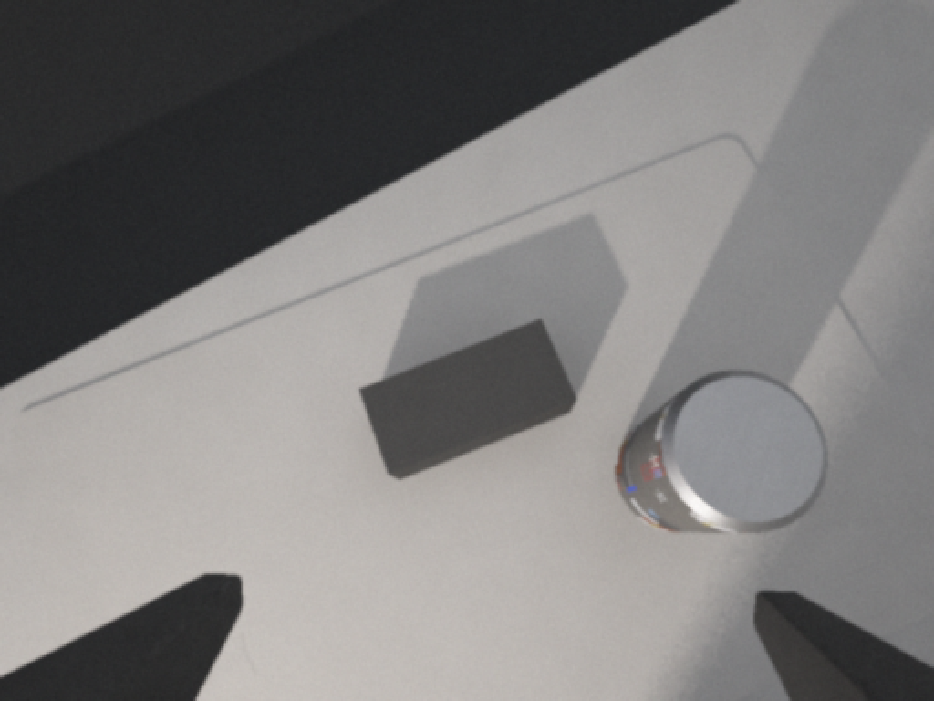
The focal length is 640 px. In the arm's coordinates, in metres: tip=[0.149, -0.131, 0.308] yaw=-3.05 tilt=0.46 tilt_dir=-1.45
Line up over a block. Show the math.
Block: at (467, 400)
Where the gripper would land: (500, 554)
Error right in the image ~ -0.019 m
Error up in the image ~ 0.081 m
Image right, in the arm's axes = (cos(yaw), sin(yaw)) = (cos(-3.05), sin(-3.05)) = (-0.996, -0.091)
Image up, in the arm's axes = (-sin(yaw), cos(yaw)) = (0.091, -0.996)
Move = error right * image right + error up * image up = -0.019 * (-0.996, -0.091) + 0.081 * (0.091, -0.996) = (0.026, -0.079) m
New position = tip + move = (0.149, -0.131) + (0.026, -0.079) = (0.175, -0.210) m
Distance to move = sqrt(0.026**2 + (-0.079)**2) = 0.083 m
Lined up before the move (within 0.02 m)? 0.083 >= 0.02, so no
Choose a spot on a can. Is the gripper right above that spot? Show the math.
Can: at (725, 457)
Where the gripper would land: (500, 554)
Error right in the image ~ 0.089 m
Error up in the image ~ 0.043 m
Image right, in the arm's axes = (cos(yaw), sin(yaw)) = (cos(-3.05), sin(-3.05)) = (-0.996, -0.091)
Image up, in the arm's axes = (-sin(yaw), cos(yaw)) = (0.091, -0.996)
Move = error right * image right + error up * image up = 0.089 * (-0.996, -0.091) + 0.043 * (0.091, -0.996) = (-0.085, -0.051) m
New position = tip + move = (0.149, -0.131) + (-0.085, -0.051) = (0.064, -0.182) m
Distance to move = sqrt((-0.085)**2 + (-0.051)**2) = 0.099 m
Lined up (within 0.02 m)? 0.099 >= 0.02, so no
